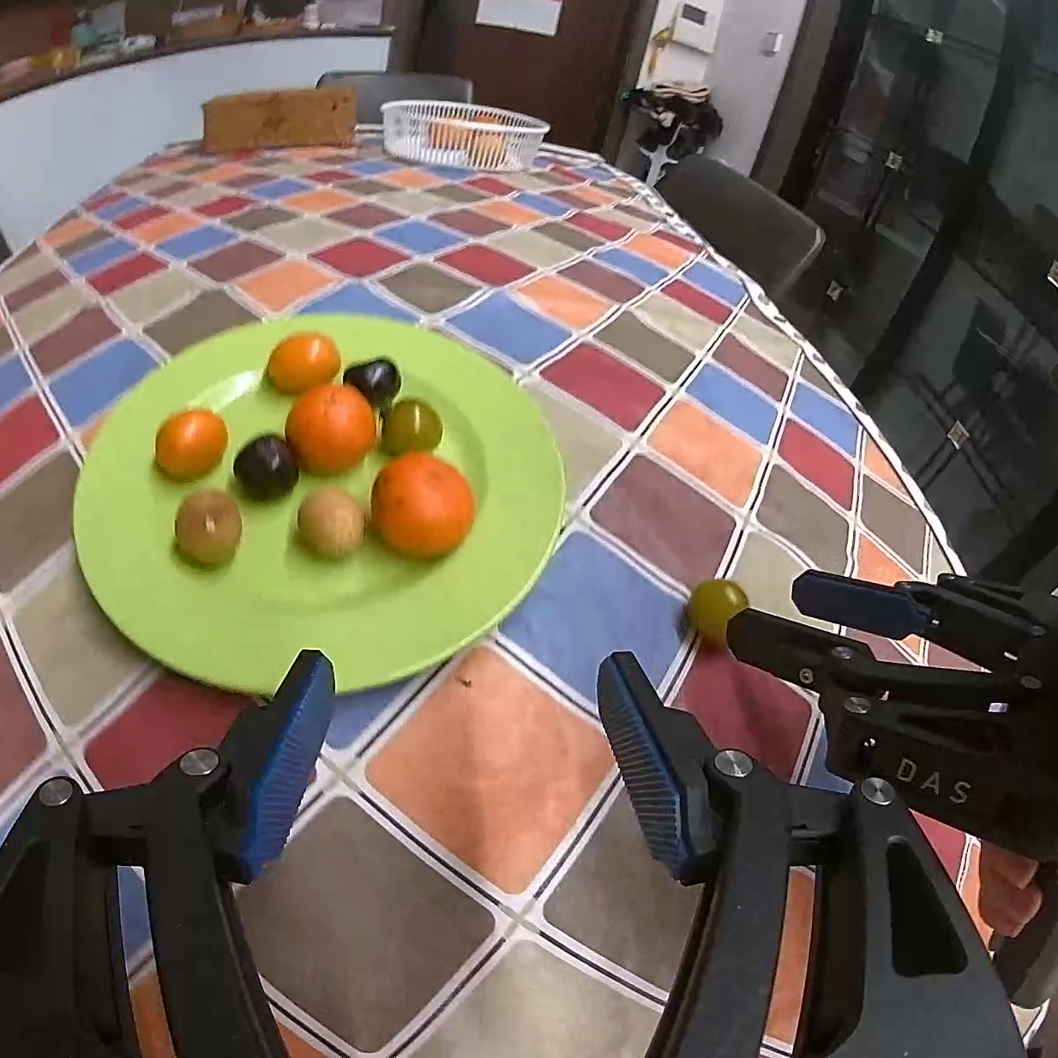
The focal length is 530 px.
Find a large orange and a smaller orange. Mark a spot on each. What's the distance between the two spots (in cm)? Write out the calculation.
Large orange: pixel (421, 498), depth ~ 19.1 cm
Smaller orange: pixel (302, 363), depth ~ 24.7 cm
Offset across the image ~ 9.7 cm
Depth offset = 24.7 - 19.1 = 5.6 cm
Total distance = sqrt(offset across the image**2 + depth offset**2) = sqrt(9.7**2 + 5.6**2) = 11.2 cm
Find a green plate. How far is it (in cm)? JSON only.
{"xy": [383, 615], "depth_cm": 18.3}
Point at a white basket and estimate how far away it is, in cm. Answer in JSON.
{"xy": [454, 135], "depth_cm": 56.7}
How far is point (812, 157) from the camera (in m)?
1.152
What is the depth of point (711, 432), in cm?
30.6
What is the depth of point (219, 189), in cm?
49.9
